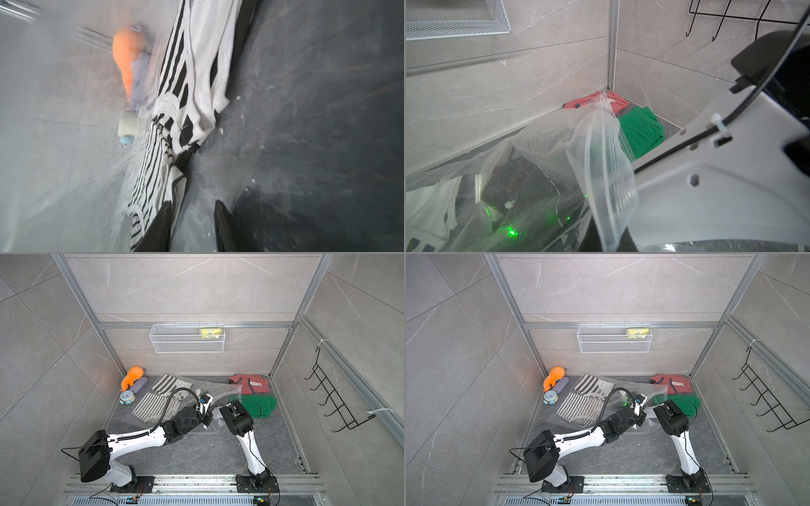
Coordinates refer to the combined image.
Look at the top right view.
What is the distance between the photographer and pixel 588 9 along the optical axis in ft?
1.807

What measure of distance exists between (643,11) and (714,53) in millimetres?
295

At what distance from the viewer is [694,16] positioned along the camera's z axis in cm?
44.2

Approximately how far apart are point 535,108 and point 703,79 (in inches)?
25.07

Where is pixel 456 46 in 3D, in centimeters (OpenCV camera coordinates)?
(-37.3, -17.3, 34.7)

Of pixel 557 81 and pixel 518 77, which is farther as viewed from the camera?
pixel 557 81

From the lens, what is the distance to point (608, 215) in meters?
0.071

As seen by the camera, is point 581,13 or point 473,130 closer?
point 473,130

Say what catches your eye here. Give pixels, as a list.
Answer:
- zip strip (609, 174)

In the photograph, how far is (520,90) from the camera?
0.498 meters

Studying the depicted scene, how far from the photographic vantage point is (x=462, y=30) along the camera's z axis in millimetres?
278

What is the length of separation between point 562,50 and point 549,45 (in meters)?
0.049

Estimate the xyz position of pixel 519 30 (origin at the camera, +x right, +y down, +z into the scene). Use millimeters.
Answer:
(-264, -254, 422)

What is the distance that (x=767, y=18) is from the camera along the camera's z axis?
34.8 centimetres

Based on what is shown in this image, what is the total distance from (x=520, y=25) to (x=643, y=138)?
1.659 feet

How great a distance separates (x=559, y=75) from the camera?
1.914ft

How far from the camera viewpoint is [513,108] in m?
0.505

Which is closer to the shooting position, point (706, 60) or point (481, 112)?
point (481, 112)
